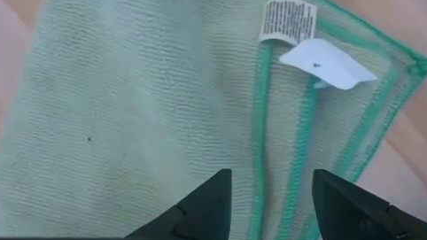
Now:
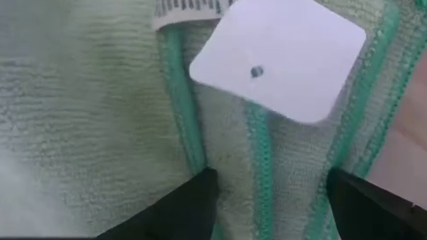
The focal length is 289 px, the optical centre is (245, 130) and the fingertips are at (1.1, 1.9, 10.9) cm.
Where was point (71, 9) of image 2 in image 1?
[207, 22]
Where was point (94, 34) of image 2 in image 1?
[218, 39]
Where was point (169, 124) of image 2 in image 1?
[247, 101]
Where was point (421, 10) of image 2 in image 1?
[409, 75]
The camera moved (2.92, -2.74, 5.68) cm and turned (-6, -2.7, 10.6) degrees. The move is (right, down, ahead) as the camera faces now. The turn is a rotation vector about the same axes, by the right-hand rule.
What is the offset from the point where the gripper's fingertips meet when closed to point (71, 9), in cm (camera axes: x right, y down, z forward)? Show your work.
In image 1: (207, 22)
Lens distortion: small
Corrected for the turn = (207, 22) rotated by (6, 2.7, -10.6) degrees = (197, -5)
Shift in x = 197 − 71 = 126 px
Pixels from centre = 197 − 245 = -48 px
Depth = (focal length × move right − pixels from centre × move ahead) ÷ shift = (289 × 2.92 − (-48) × 5.68) ÷ 126 = (843.88 − (-272.64)) ÷ 126 = 1116.52 ÷ 126 = 8.9 cm
Right of the camera = (x − centre x) × depth ÷ focal length = (71 − 245) × 8.9 ÷ 289 = -5.4 cm
Down from the camera = (y − centre y) × depth ÷ focal length = (9 − 130) × 8.9 ÷ 289 = -3.7 cm
Offset = (right, down, depth) − fingertips = (-5.4, -3.7, 8.9) − (1.1, 1.9, 10.9) = (-6.5, -5.6, -2.0) cm
Between the fingers? no
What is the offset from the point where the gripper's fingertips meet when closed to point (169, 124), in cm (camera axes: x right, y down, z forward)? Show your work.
In image 1: (247, 101)
Lens distortion: small
Corrected for the turn = (247, 101) rotated by (6, 2.7, -10.6) degrees = (252, 69)
Shift in x = 252 − 169 = 83 px
Pixels from centre = 252 − 245 = 7 px
Depth = (focal length × move right − pixels from centre × move ahead) ÷ shift = (289 × 2.92 − 7 × 5.68) ÷ 83 = (843.88 − 39.76) ÷ 83 = 804.12 ÷ 83 = 9.7 cm
Right of the camera = (x − centre x) × depth ÷ focal length = (169 − 245) × 9.7 ÷ 289 = -2.6 cm
Down from the camera = (y − centre y) × depth ÷ focal length = (124 − 130) × 9.7 ÷ 289 = -0.2 cm
Offset = (right, down, depth) − fingertips = (-2.6, -0.2, 9.7) − (1.1, 1.9, 10.9) = (-3.7, -2.1, -1.2) cm
Between the fingers? no
